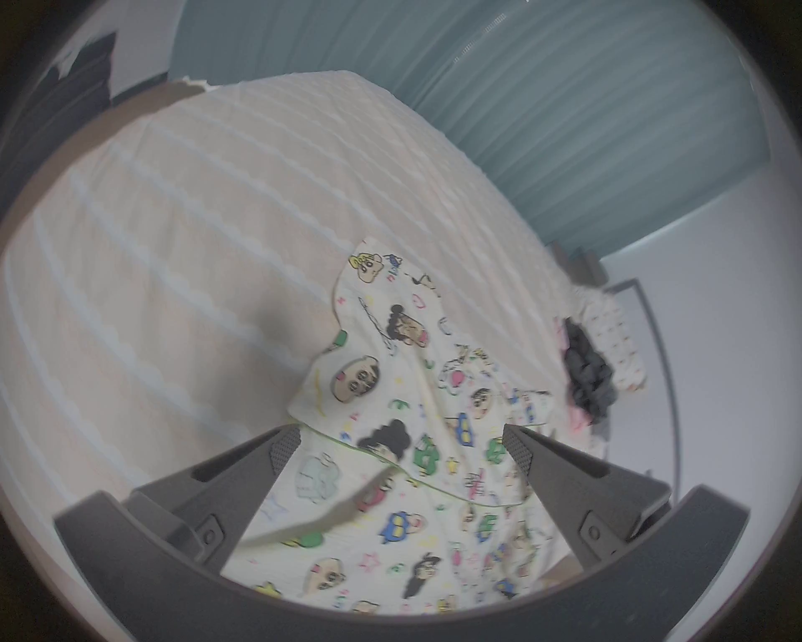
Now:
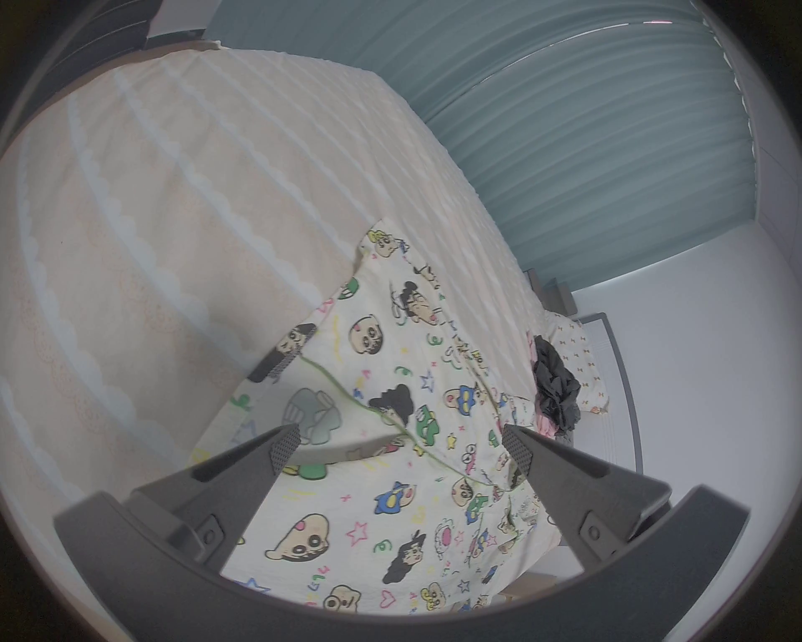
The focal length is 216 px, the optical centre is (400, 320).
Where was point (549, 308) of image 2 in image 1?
[578, 281]
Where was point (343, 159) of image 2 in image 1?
[323, 195]
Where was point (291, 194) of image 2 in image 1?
[272, 265]
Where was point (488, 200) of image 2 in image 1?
[496, 177]
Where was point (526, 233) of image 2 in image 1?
[542, 205]
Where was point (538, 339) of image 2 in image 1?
[567, 322]
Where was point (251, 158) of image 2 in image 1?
[223, 236]
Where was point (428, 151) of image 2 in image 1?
[421, 143]
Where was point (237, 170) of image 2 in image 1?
[212, 257]
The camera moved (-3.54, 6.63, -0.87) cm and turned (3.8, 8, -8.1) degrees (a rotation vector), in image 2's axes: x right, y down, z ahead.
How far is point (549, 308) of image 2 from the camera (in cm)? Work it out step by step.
Match in image 1: (578, 281)
Lens distortion: too large to triangulate
Depth ≈ 155.8 cm
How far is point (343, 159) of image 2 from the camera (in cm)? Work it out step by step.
Match in image 1: (323, 195)
Lens distortion: too large to triangulate
Depth ≈ 26.9 cm
